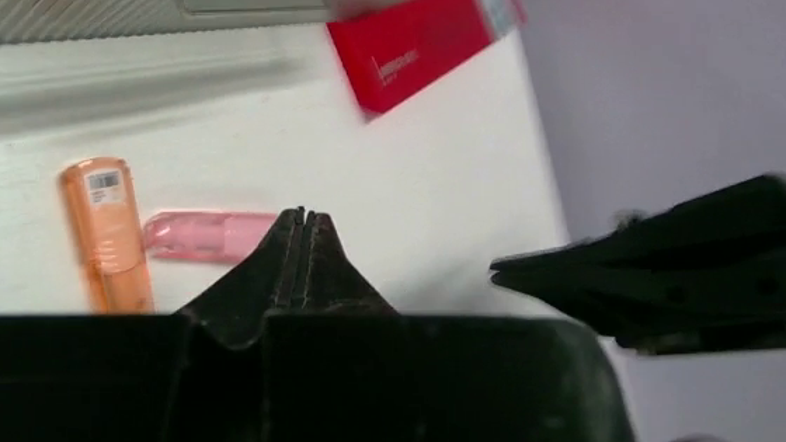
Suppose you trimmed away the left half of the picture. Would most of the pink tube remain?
no

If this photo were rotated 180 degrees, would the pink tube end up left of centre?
no

